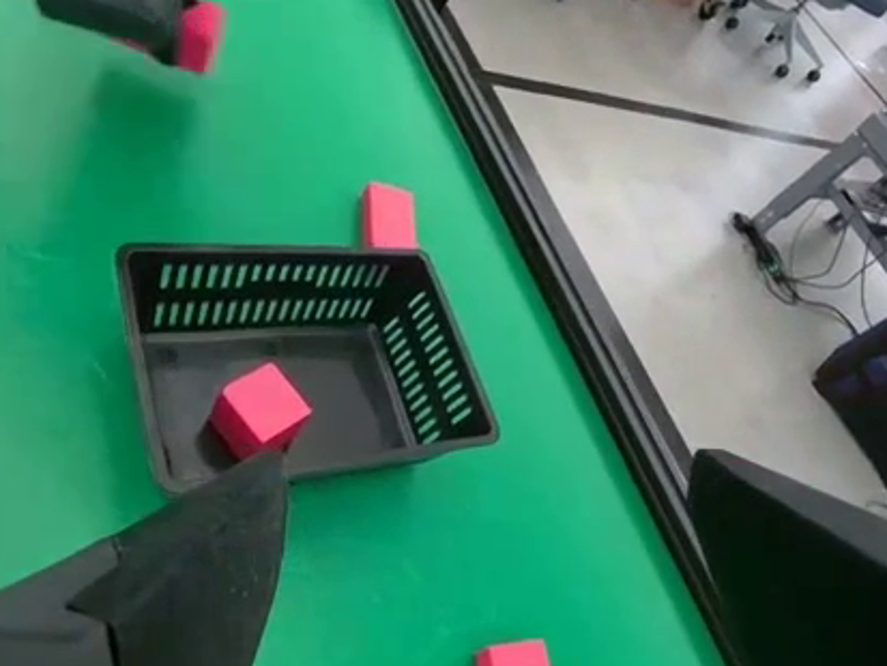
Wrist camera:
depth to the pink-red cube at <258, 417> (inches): 11.4
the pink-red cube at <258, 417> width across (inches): 1.5
